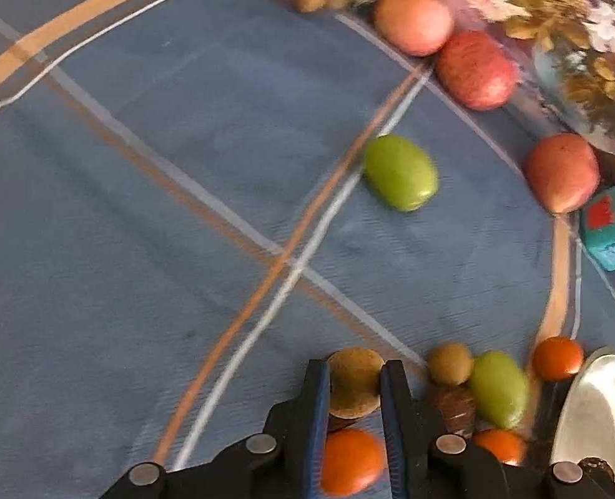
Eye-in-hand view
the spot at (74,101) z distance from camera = 17.6 centimeters.
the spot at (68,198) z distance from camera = 16.1 centimeters.
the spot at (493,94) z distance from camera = 29.1 centimeters.
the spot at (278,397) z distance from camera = 17.1 centimeters.
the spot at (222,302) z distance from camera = 17.7 centimeters.
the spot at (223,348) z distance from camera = 17.0 centimeters.
